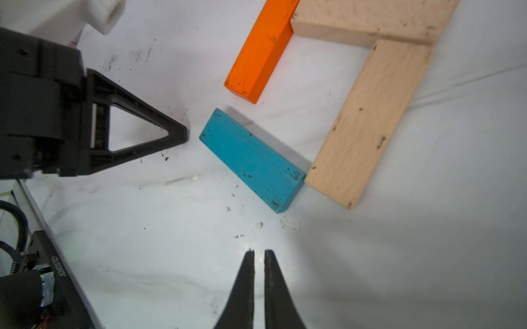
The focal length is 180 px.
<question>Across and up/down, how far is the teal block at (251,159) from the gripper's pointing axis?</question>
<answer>left 6 mm, up 29 mm</answer>
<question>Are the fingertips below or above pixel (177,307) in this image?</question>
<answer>above</answer>
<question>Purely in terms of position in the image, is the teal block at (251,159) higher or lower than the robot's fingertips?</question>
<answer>higher</answer>
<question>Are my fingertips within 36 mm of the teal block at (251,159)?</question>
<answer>nope</answer>
